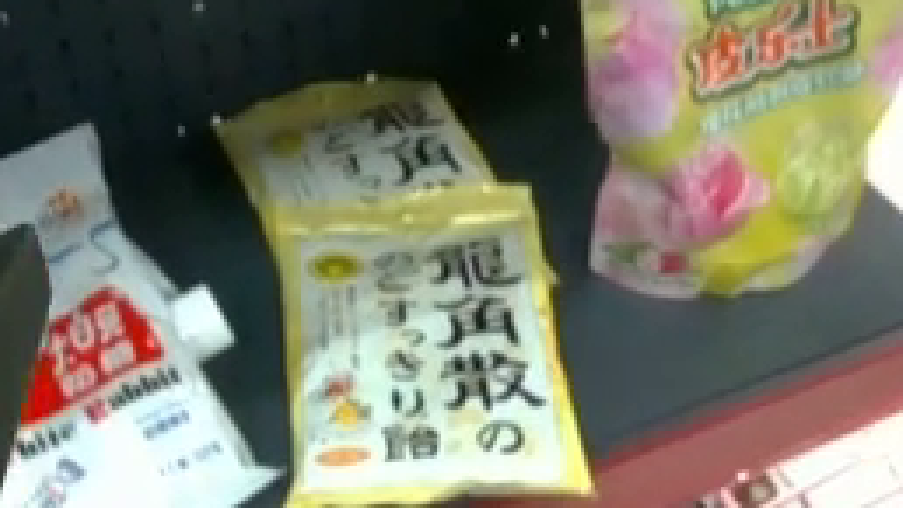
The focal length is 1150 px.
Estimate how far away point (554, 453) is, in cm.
49.1
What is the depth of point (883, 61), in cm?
52.7
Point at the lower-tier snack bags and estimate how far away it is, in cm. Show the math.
Location: (421, 359)
Opposite edges: (291, 369), (554, 334)
Apparent span = sqrt((554 - 291)^2 + (369 - 334)^2) = 265 px
Physical span ≈ 12.2 cm
Depth = focal length * physical span / apparent span = 1150 * 12.2 / 265 = 52.9 cm
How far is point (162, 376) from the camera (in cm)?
50.1
